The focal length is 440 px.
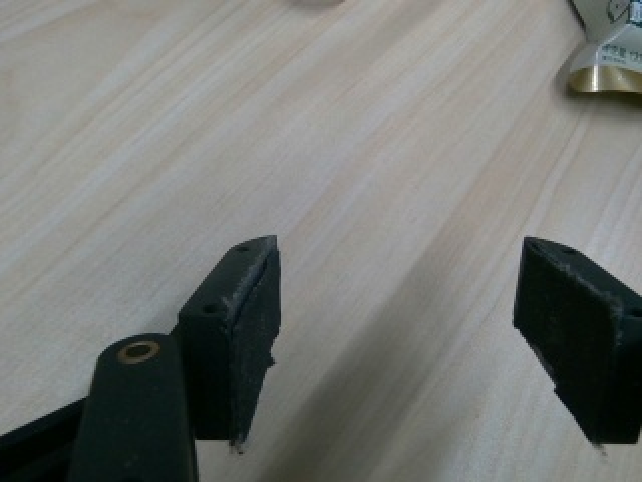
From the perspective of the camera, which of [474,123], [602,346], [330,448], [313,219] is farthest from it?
[474,123]

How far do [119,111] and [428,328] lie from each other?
0.12 metres

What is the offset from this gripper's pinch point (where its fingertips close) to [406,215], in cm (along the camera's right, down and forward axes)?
(0.8, -1.5, 3.4)

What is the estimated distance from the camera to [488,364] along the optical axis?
5.04 inches

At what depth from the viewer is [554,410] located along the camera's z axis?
124 mm

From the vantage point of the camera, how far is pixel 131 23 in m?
0.17

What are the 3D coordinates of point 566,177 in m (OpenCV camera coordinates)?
(0.093, -0.024, 0.156)

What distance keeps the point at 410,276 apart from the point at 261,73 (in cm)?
9.3

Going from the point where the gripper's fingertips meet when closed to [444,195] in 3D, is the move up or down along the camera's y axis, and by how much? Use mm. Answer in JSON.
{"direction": "up", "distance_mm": 22}

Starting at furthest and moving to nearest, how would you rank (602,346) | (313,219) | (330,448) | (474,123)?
(474,123) → (313,219) → (330,448) → (602,346)

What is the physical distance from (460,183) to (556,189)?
0.04m

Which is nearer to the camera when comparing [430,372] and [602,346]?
[602,346]

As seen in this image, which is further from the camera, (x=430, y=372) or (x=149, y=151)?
(x=149, y=151)

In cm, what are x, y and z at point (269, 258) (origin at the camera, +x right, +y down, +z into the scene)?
(-1.0, 0.4, 9.1)

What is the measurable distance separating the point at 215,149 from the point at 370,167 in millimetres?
53

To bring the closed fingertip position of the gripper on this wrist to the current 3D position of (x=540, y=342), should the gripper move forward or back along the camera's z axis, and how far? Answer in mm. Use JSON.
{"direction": "back", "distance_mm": 24}

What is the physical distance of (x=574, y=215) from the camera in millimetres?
150

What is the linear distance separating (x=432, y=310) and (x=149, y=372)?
3.63 inches

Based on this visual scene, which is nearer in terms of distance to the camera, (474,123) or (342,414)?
(342,414)

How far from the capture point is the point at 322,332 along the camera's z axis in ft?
0.42

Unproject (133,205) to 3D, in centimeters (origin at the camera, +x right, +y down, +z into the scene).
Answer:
(-5.8, -1.1, 14.0)

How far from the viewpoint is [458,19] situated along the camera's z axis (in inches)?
7.21

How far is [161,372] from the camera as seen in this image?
62mm

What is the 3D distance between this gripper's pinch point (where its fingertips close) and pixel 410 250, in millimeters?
31

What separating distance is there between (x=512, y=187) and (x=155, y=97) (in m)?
0.13

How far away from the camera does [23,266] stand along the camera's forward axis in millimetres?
130

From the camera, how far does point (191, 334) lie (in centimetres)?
6.9
